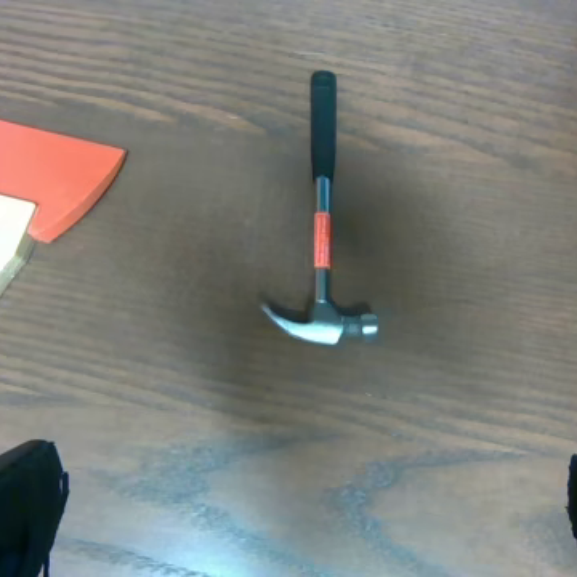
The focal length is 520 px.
### Suppose the orange scraper was the goal and the gripper had been traveling to the left as the camera sees it. Has it overshot or stopped short?
Stopped short.

### Would cropping away the right half of this picture keep the orange scraper in view?
Yes.

